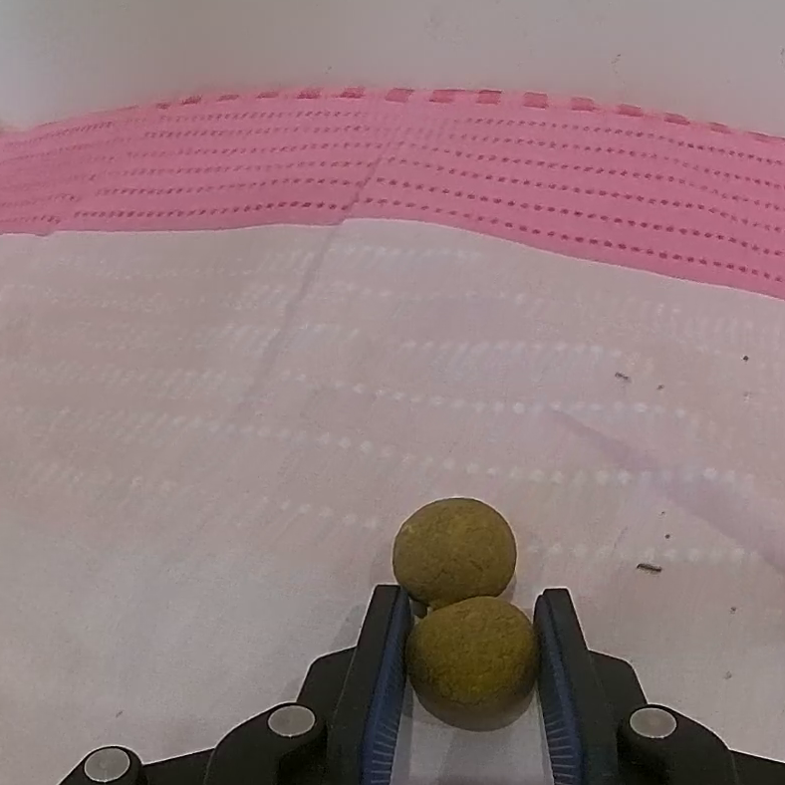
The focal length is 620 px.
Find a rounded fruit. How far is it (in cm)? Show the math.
Position in the image: (451, 546)
Edges: (393, 561), (514, 539)
Apparent size = √((514 − 393)² + (561 − 539)²) = 123 px
Real size ≈ 2.5 cm
Depth = focal length × real size / apparent size = 620 × 2.5 / 123 = 12.6 cm
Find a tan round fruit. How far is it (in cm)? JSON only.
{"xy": [473, 650], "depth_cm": 10.5}
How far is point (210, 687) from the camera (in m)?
0.116
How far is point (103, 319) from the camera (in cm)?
18.7
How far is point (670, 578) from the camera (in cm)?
13.5
